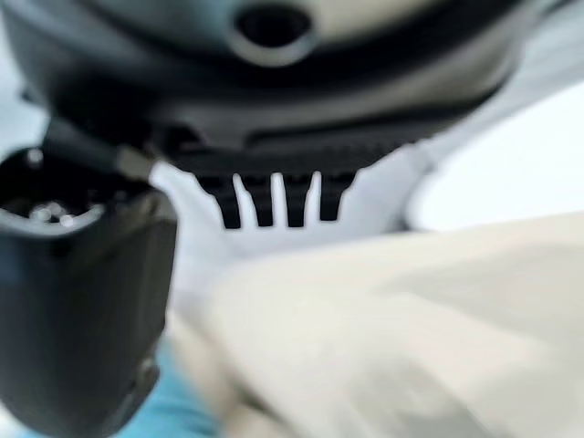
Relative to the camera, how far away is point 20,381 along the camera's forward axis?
0.222ft

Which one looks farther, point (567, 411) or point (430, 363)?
point (430, 363)

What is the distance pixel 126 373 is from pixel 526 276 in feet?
0.885

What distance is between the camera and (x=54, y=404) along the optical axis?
7.2cm

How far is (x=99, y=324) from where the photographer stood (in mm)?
67

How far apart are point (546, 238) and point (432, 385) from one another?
6.15 inches

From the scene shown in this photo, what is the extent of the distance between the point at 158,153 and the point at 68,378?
0.062 metres

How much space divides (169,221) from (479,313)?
0.236m

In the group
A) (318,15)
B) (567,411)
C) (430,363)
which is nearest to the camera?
(318,15)

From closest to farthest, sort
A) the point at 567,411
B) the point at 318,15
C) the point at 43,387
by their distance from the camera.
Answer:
the point at 318,15 < the point at 43,387 < the point at 567,411

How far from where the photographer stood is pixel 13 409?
7.3 centimetres

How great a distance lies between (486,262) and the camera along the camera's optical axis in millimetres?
243

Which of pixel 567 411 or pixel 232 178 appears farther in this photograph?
pixel 567 411

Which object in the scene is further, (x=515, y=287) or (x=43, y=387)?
(x=515, y=287)

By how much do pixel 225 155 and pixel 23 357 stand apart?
67 millimetres

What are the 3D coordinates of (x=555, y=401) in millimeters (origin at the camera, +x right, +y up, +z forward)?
(150, -98, 153)

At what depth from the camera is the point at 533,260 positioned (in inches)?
8.77

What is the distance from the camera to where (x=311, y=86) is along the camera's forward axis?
51 mm

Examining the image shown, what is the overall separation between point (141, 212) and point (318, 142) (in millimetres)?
47

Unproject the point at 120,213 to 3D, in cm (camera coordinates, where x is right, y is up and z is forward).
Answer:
(-3.9, 0.3, 6.3)

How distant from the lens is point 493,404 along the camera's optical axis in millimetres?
170

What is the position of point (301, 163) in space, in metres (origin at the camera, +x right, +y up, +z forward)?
(0.003, 0.017, 0.073)

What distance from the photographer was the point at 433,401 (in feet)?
0.626
